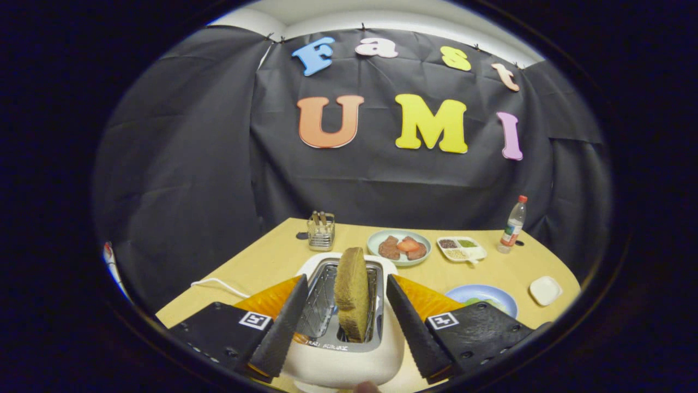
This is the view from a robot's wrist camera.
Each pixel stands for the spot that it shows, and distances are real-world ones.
- How far is the spot at pixel (268, 242) away from the spot at pixel (322, 204)? Answer in a sentence.
- distance from the spot at pixel (268, 242) to the spot at pixel (322, 204) is roughly 34.1cm
- If you measured from the camera, how much farther would the spot at pixel (299, 256) be than the spot at pixel (414, 272)? Answer in a sentence.
- Measured from the camera, the spot at pixel (299, 256) sits behind the spot at pixel (414, 272) by 7.6cm.
- Which of the spot at pixel (326, 228) or the spot at pixel (365, 156) is the shorter distance from the camera? Answer in a sentence.
- Between the spot at pixel (326, 228) and the spot at pixel (365, 156), the one that comes first in depth is the spot at pixel (326, 228).
